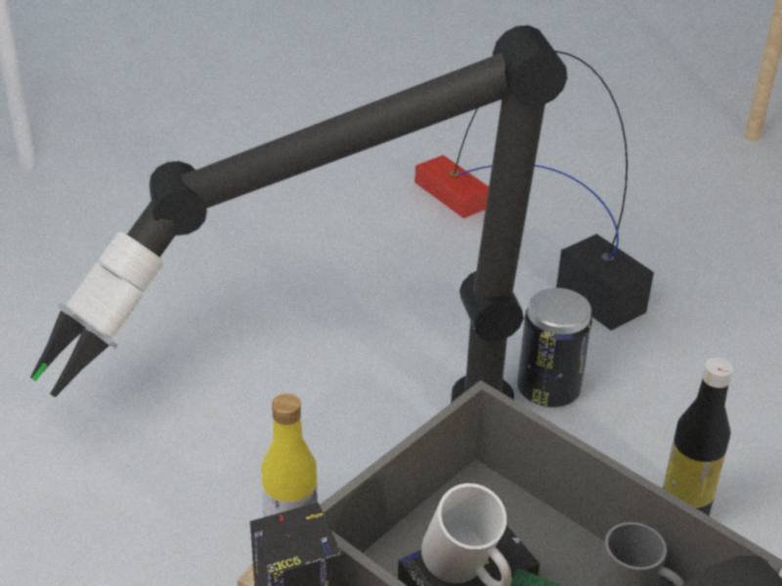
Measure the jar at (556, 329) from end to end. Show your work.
Physical span ≈ 15.3 cm
Edge pixels: (545, 405), (562, 289)
Span in pixels = √((562 − 545)² + (405 − 289)²) = 117 px
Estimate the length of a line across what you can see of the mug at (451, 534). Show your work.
Physical span ≈ 7.8 cm
Edge pixels: (425, 534), (501, 534)
Span in pixels = 501 − 425 = 76 px
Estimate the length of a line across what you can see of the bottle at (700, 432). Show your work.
Physical span ≈ 5.8 cm
Edge pixels: (677, 427), (729, 440)
Span in pixels = √((729 − 677)² + (440 − 427)²) = 54 px
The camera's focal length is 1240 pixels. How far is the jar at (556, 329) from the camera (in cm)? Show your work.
Depth = focal length × physical span ÷ span in pixels = 1240 × 15.3 ÷ 117 = 162.2 cm
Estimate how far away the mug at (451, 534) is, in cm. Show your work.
Depth = focal length × physical span ÷ span in pixels = 1240 × 7.8 ÷ 76 = 127.3 cm
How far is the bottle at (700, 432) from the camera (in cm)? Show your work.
Depth = focal length × physical span ÷ span in pixels = 1240 × 5.8 ÷ 54 = 133.2 cm
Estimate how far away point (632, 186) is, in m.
2.039
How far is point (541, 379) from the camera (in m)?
1.583
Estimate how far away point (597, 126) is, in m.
2.190
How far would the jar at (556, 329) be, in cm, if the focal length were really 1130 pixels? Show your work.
Depth = focal length × physical span ÷ span in pixels = 1130 × 15.3 ÷ 117 = 147.8 cm
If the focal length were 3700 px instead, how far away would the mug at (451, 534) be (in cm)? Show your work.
Depth = focal length × physical span ÷ span in pixels = 3700 × 7.8 ÷ 76 = 379.7 cm
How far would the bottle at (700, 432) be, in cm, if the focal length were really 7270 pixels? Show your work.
Depth = focal length × physical span ÷ span in pixels = 7270 × 5.8 ÷ 54 = 780.9 cm
